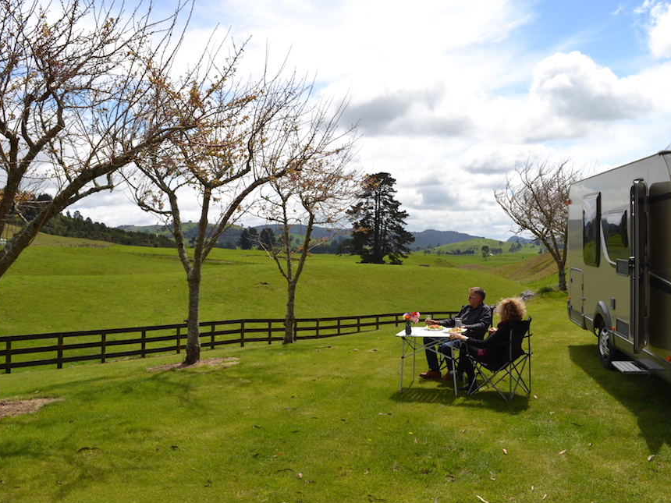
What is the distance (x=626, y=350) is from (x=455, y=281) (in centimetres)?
3729

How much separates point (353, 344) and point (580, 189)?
8106 mm

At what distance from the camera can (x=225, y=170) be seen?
1219 cm

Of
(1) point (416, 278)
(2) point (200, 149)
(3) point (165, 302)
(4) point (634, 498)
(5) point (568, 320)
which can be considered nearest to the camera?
(4) point (634, 498)

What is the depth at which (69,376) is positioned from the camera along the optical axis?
39.5 feet

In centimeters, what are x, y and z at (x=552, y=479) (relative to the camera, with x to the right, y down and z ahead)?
(222, 235, 495)

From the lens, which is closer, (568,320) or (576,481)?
(576,481)

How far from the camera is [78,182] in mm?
7186

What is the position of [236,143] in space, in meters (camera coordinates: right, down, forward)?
(-2.38, -2.59, 11.58)

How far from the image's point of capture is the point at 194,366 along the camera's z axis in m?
11.7

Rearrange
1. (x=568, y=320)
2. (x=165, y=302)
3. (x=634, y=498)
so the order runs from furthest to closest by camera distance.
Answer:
1. (x=165, y=302)
2. (x=568, y=320)
3. (x=634, y=498)

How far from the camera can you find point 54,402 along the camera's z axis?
8057 millimetres

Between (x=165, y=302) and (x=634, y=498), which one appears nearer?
(x=634, y=498)

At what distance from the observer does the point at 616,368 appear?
26.2ft

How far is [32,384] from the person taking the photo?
10365 millimetres

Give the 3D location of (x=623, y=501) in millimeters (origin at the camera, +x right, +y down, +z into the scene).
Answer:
(2672, 2330, 4488)

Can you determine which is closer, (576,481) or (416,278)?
(576,481)

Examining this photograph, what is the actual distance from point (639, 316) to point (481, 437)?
274 cm

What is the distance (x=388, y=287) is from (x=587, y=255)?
3085 cm

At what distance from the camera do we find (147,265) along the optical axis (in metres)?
45.8

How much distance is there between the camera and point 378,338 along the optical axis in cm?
1711

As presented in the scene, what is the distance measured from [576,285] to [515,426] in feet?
16.8

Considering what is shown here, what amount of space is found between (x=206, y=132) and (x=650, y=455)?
7.49 m
